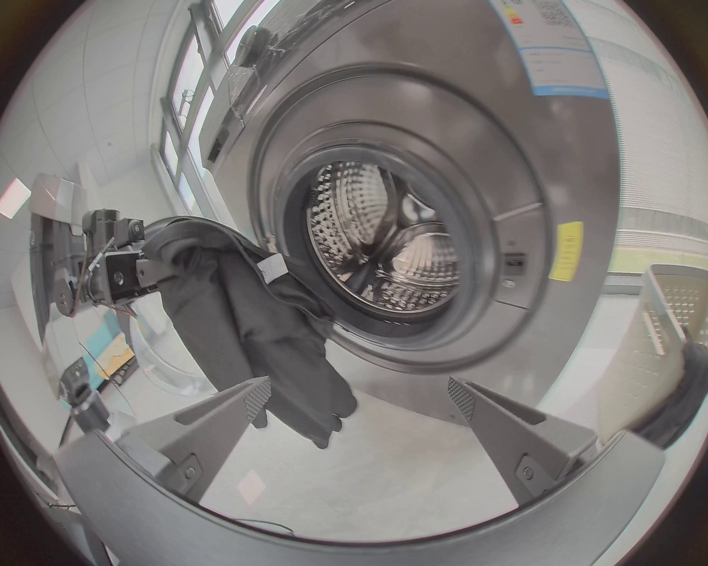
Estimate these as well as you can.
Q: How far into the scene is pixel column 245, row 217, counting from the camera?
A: 34.4 cm
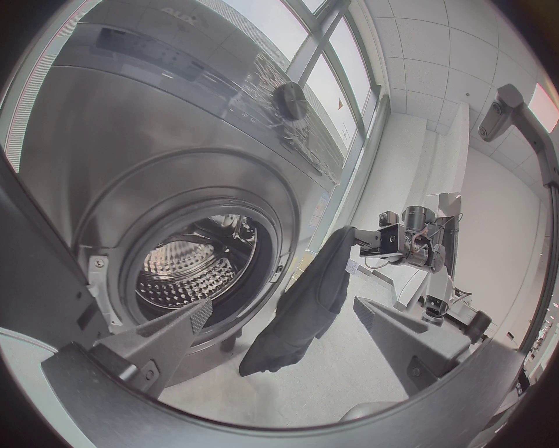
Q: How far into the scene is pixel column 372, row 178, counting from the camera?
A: 210.1 cm
